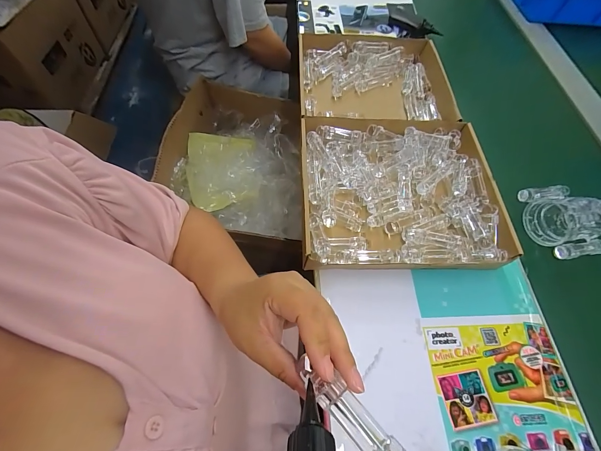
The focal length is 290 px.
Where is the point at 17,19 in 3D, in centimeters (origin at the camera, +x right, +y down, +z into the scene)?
(-117.8, -85.9, 122.0)

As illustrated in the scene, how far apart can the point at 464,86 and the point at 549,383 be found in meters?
1.162

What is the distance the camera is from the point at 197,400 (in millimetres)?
256

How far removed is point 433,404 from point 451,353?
0.071 m

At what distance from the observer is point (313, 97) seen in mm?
613

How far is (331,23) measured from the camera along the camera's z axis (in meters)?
0.775

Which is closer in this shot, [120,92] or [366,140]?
[366,140]

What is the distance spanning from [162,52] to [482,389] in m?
0.993

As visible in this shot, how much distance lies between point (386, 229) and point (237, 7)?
0.550 m

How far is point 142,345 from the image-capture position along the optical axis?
0.230 metres

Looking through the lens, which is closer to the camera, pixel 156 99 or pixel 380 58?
pixel 380 58

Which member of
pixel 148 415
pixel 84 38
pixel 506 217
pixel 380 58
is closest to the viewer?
pixel 148 415

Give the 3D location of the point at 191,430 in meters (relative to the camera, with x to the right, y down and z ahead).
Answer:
(-0.090, 0.169, 0.240)

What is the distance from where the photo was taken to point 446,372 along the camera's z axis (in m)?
0.395

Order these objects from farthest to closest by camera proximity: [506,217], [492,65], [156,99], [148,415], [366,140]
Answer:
[156,99] > [492,65] > [366,140] > [506,217] > [148,415]

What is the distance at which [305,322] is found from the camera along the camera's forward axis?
0.618 feet

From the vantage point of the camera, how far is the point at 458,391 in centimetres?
38.6

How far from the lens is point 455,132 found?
54.9 cm

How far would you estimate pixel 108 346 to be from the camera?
210 mm

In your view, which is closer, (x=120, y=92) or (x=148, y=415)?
(x=148, y=415)

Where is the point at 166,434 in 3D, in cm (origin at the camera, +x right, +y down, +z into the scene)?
(-10.2, 15.9, 22.3)

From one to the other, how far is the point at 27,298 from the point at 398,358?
1.307 ft

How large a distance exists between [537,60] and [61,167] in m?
1.271
